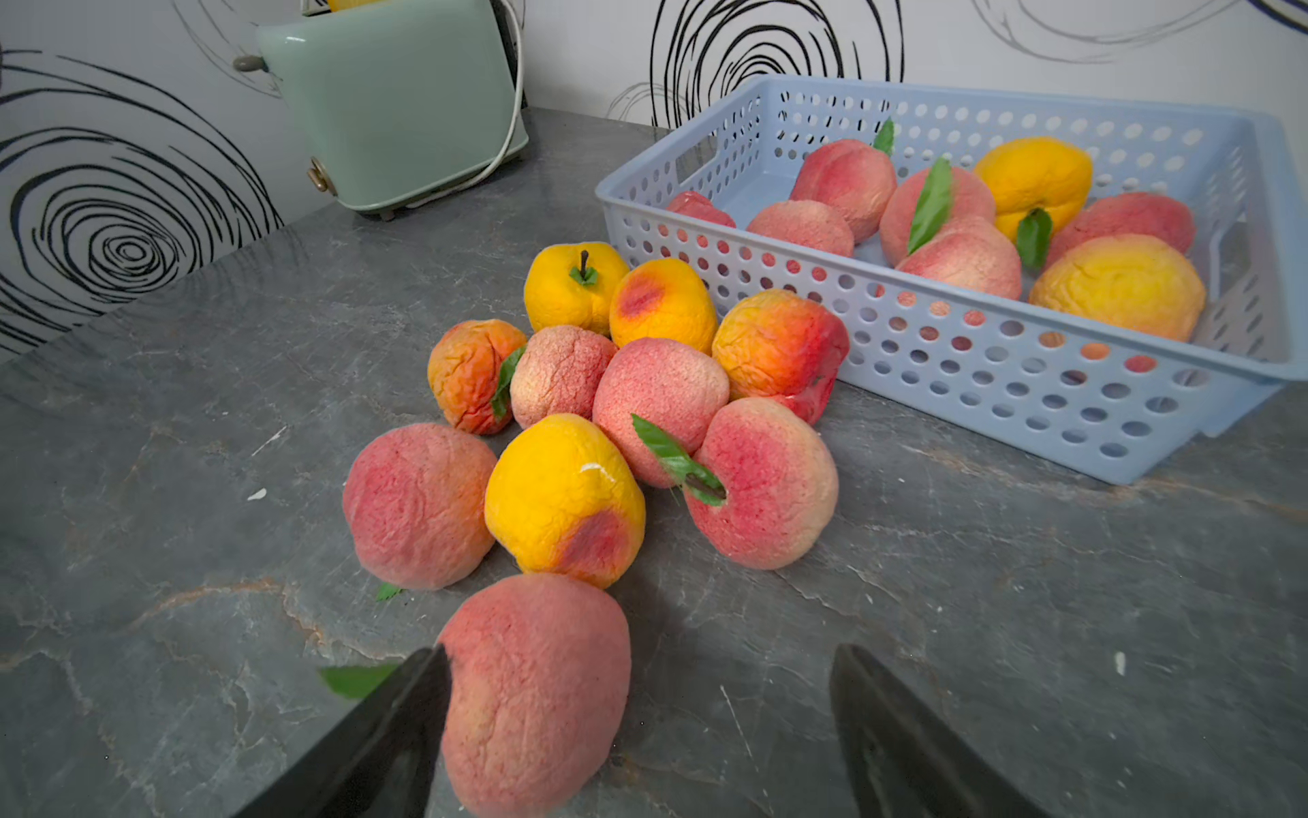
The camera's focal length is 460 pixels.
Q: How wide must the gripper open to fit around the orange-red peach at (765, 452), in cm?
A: 6 cm
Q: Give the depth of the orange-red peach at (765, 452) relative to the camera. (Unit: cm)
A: 18 cm
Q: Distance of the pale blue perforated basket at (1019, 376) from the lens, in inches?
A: 8 in
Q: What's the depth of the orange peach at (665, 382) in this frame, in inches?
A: 8 in
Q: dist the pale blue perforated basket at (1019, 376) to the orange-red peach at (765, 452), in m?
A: 0.14 m
